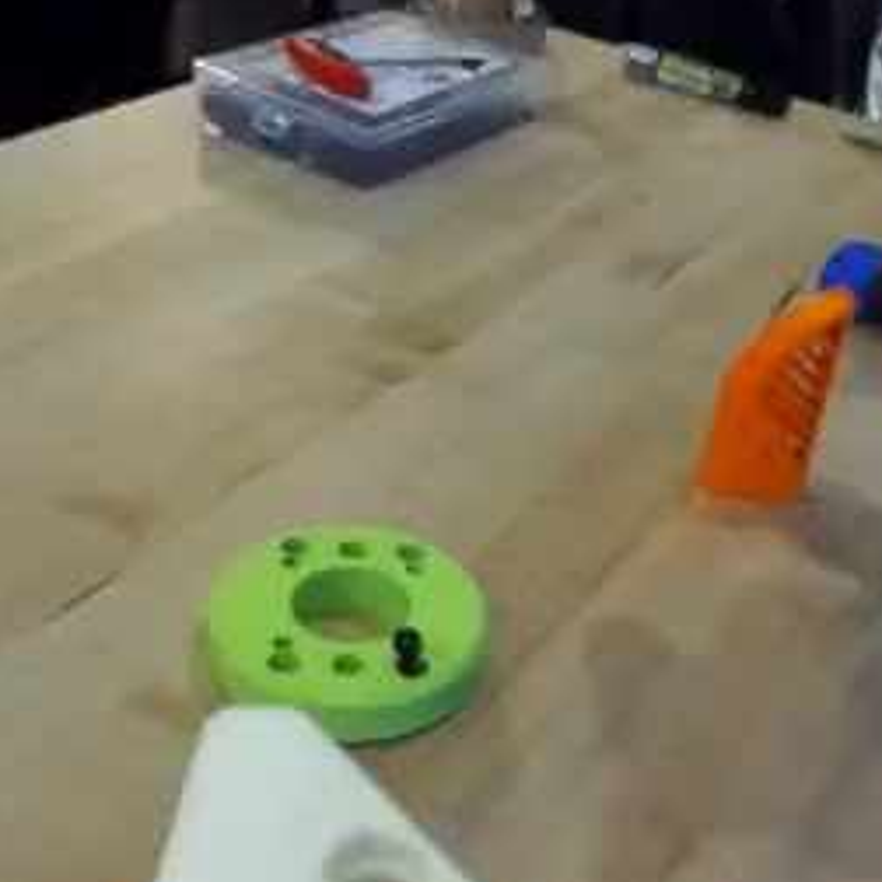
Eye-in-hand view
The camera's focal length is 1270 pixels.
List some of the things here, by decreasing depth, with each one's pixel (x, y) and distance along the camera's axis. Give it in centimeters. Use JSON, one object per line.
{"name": "green marker", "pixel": [645, 64], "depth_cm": 94.2}
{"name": "red pliers", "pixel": [323, 64], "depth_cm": 73.7}
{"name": "clear plastic box", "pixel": [414, 117], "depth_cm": 73.6}
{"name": "orange plastic part", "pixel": [771, 404], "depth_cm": 49.7}
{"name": "green plastic disc", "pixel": [379, 635], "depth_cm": 42.2}

